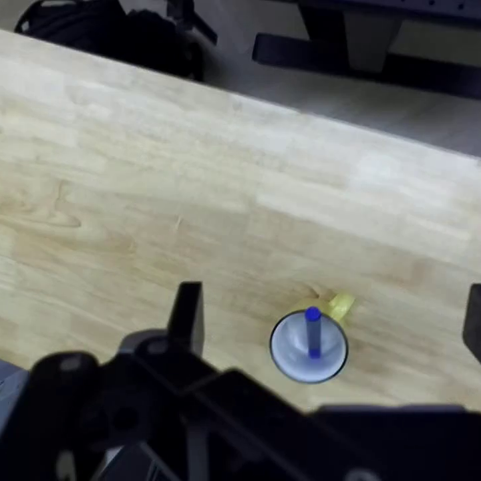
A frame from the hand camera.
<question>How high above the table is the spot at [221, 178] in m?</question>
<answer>Its height is 0.000 m.</answer>
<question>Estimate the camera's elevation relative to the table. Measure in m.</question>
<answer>It's 0.667 m up.</answer>
